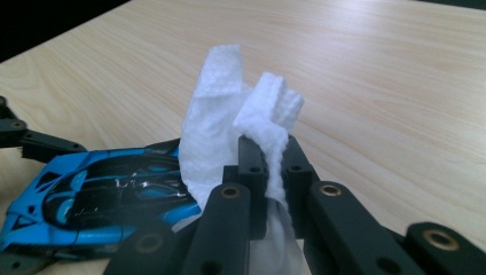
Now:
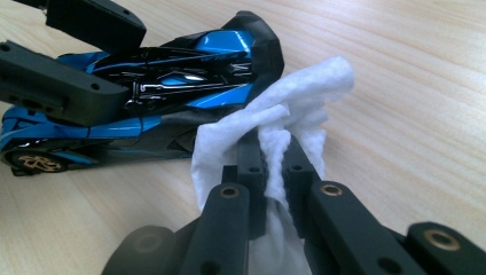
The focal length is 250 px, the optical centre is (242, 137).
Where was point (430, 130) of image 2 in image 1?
hidden
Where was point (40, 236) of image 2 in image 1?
out of view
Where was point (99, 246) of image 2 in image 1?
out of view
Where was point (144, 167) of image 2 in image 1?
hidden
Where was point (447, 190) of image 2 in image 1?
out of view
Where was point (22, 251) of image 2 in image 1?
out of view
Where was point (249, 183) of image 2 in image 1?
on the gripper
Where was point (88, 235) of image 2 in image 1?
out of view
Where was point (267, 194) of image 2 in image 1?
moved
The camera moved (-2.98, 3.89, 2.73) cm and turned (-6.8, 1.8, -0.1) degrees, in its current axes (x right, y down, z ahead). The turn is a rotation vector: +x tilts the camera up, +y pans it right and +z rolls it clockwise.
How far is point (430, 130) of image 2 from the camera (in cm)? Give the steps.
Match in image 1: hidden, so can't triangulate
Depth: about 11.3 cm
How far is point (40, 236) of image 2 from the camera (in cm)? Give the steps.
Match in image 1: out of view, so can't triangulate
Depth: about 10.8 cm
